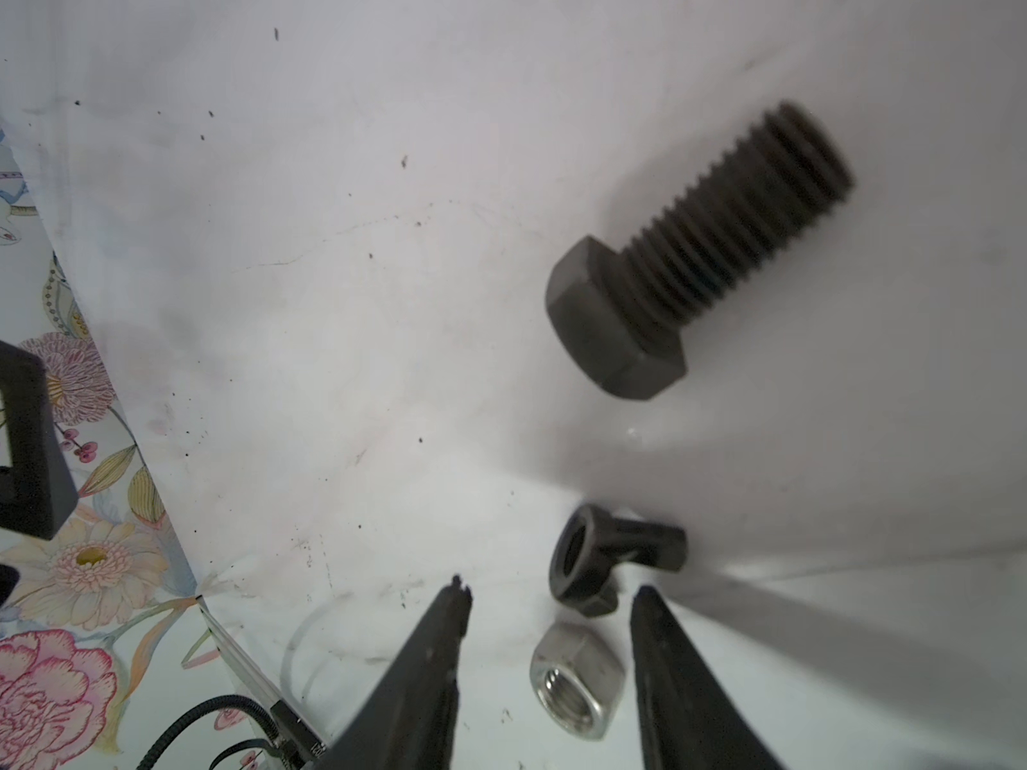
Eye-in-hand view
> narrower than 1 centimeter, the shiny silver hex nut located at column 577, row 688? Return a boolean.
false
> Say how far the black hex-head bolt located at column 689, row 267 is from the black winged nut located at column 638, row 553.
It comes to 5.8 centimeters.
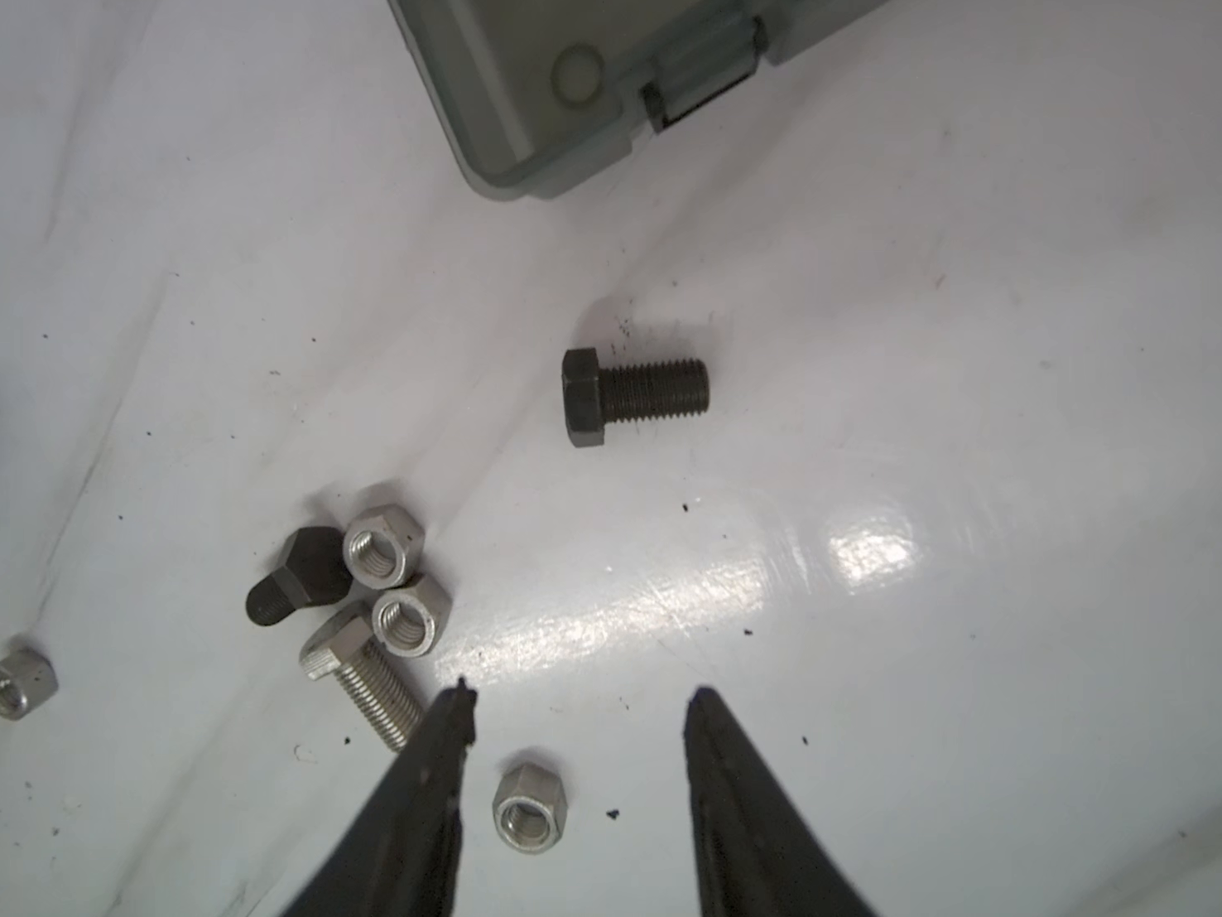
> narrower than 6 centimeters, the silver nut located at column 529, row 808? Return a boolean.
true
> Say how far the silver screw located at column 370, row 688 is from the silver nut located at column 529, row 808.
It comes to 7.1 centimeters.
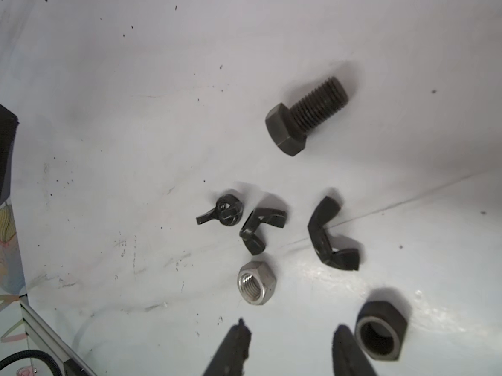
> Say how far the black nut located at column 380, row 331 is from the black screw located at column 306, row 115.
It comes to 10.7 centimeters.
